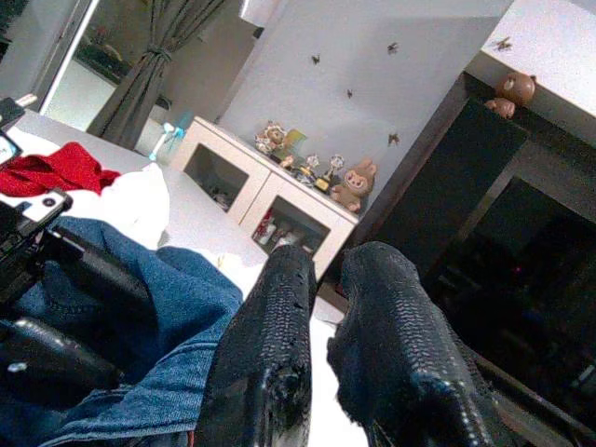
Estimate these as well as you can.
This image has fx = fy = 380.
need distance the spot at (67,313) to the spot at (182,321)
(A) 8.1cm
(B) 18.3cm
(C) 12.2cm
A
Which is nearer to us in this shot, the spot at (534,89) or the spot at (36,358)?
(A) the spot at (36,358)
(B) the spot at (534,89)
A
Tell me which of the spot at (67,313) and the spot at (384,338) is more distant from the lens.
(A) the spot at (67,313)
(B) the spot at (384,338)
A
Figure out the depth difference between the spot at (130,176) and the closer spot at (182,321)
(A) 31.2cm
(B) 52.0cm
B
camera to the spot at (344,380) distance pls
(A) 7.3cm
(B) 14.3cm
A
